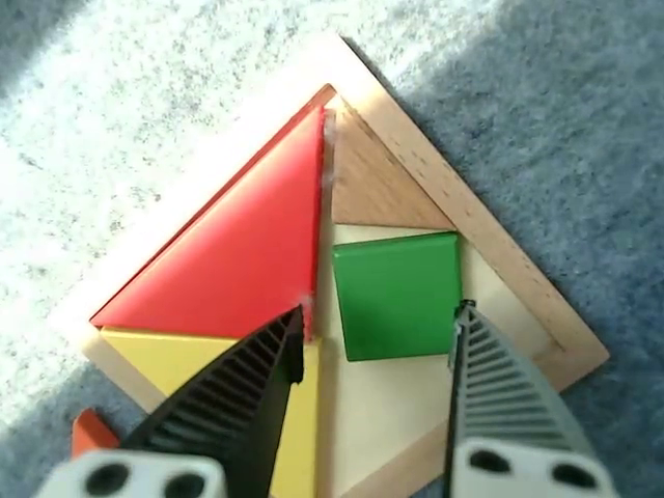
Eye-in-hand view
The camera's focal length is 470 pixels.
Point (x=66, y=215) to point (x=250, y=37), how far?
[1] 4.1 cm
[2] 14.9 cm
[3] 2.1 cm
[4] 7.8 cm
[4]
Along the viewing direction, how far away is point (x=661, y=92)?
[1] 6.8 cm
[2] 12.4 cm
[2]
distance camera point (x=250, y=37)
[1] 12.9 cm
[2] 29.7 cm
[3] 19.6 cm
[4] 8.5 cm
[1]
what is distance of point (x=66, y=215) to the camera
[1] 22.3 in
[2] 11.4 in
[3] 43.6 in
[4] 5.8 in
[4]
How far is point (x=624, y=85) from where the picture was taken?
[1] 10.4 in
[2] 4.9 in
[2]
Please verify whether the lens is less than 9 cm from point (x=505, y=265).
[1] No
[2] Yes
[1]
